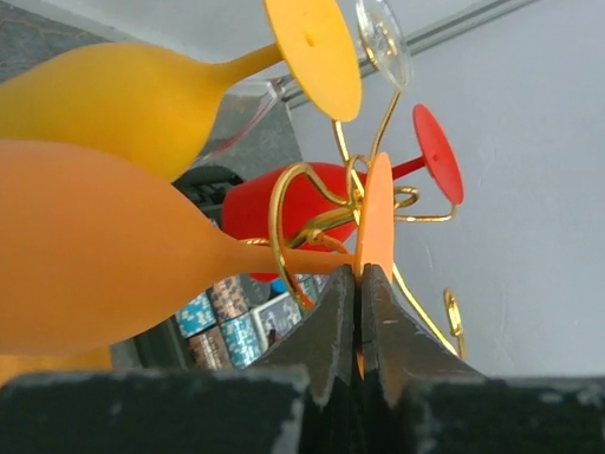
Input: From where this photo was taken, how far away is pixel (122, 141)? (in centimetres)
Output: 23.2 centimetres.
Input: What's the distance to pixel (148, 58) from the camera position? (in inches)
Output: 9.2 inches.
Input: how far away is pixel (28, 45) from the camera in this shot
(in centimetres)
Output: 52.0 centimetres.
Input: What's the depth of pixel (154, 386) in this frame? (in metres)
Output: 0.036 metres.
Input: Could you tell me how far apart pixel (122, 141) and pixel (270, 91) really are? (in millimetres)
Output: 130 millimetres.
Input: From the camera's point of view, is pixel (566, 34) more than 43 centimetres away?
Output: Yes.
